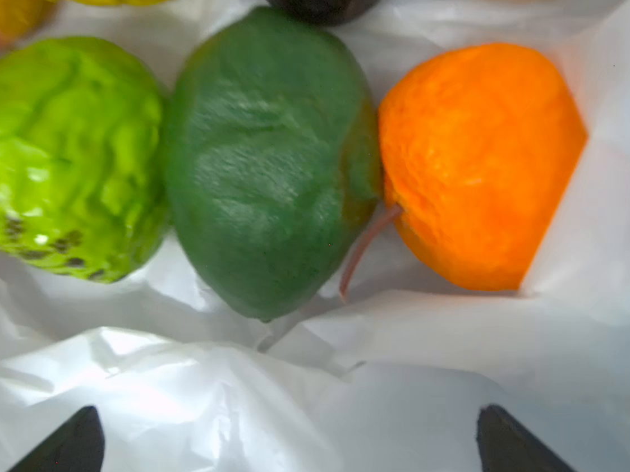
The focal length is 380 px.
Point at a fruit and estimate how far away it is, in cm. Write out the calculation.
Position in the image: (270, 163)
Edges: (260, 6), (282, 314)
Apparent size = √((282 − 260)² + (314 − 6)²) = 309 px
Actual size ≈ 8.3 cm
Distance = focal length × actual size ÷ apparent size = 380 × 8.3 ÷ 309 = 10.2 cm
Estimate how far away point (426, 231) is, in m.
0.10
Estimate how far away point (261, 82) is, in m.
0.10
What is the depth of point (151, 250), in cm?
12.6
